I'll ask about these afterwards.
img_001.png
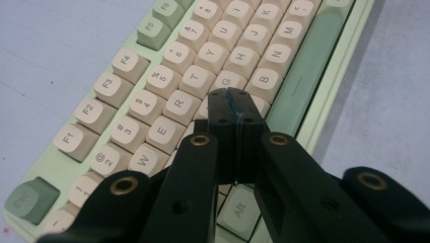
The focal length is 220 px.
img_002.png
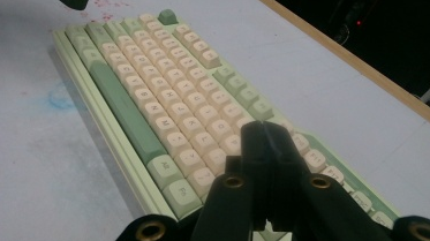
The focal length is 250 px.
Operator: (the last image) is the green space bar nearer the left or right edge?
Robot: Left
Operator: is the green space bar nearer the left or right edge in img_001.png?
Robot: Right
